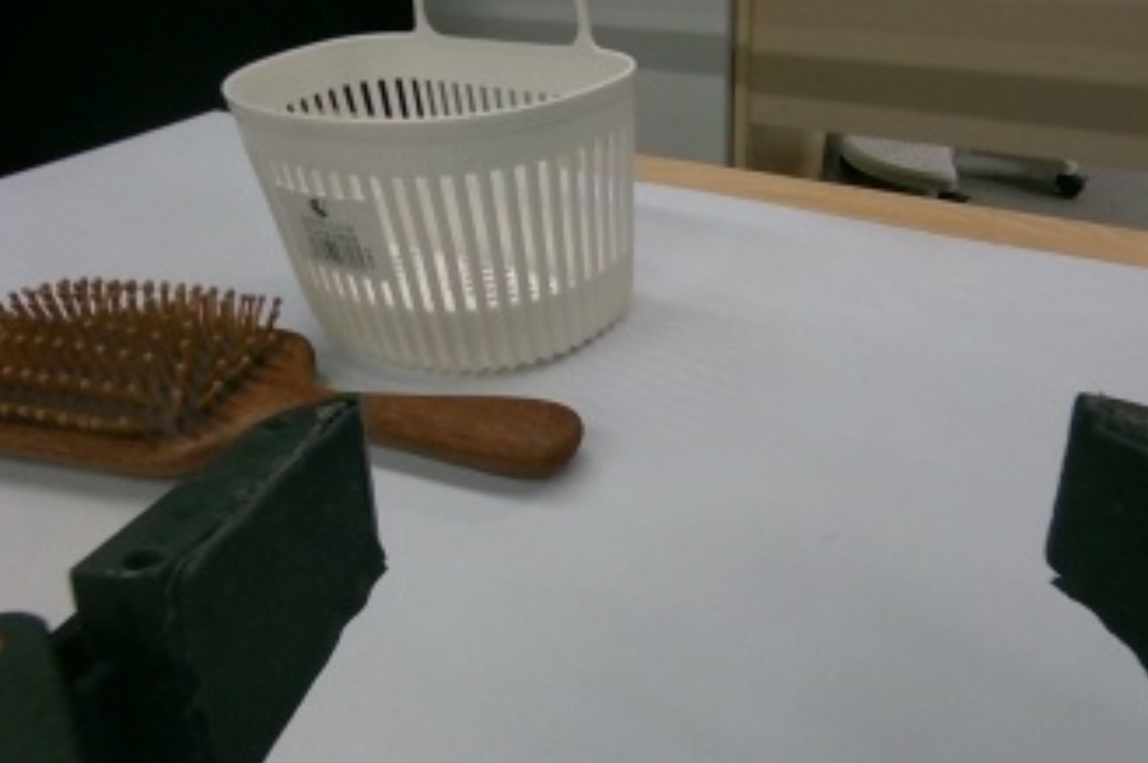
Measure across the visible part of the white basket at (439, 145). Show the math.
Actual size ≈ 13.8 cm
Opposite edges: (284, 237), (630, 102)
Size in pixels = √((630 - 284)² + (237 - 102)²) = 371 px
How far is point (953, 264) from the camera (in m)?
0.36
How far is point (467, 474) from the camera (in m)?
0.25
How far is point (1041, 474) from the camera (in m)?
0.24
